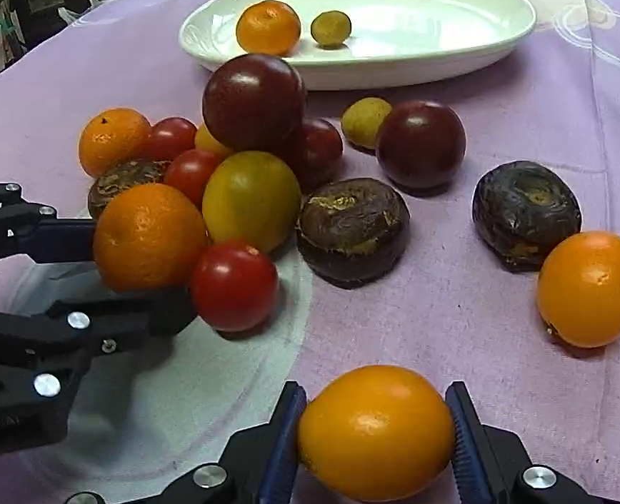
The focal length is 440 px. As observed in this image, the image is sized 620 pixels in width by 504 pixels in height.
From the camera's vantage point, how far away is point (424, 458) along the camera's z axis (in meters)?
0.09

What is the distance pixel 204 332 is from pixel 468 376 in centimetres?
9.4

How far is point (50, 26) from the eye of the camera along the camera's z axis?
1384mm

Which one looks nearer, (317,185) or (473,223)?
(473,223)

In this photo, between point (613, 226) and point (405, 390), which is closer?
point (405, 390)

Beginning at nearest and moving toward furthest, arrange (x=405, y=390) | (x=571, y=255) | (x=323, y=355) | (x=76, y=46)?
(x=405, y=390), (x=571, y=255), (x=323, y=355), (x=76, y=46)

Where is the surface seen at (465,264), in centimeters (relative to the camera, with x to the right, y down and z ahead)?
(5.8, 0.4, 15.9)

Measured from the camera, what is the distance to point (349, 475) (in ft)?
0.29

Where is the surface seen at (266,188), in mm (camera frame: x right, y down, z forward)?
(-16, -23, 158)

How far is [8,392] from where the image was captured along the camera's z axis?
8.4 centimetres

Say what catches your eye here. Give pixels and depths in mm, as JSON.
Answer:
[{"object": "orange tomato", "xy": [376, 432], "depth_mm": 90}]

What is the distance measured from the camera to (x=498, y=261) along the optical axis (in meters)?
0.16

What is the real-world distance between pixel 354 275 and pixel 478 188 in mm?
60

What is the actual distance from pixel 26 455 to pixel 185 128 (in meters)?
0.17

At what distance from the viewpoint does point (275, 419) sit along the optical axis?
9.8cm

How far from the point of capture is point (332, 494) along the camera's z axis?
0.368 feet

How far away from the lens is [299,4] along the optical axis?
35.2cm

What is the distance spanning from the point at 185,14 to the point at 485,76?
331 mm
